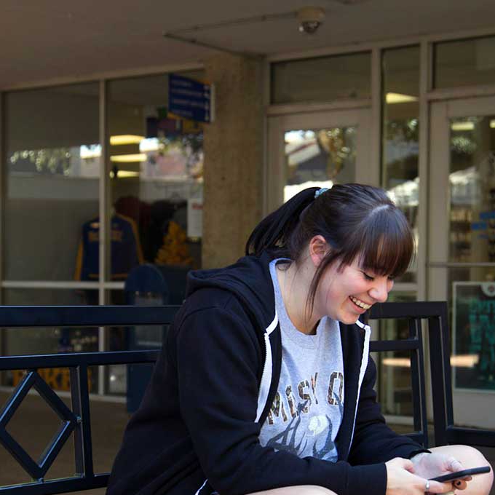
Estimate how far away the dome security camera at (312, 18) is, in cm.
873.4
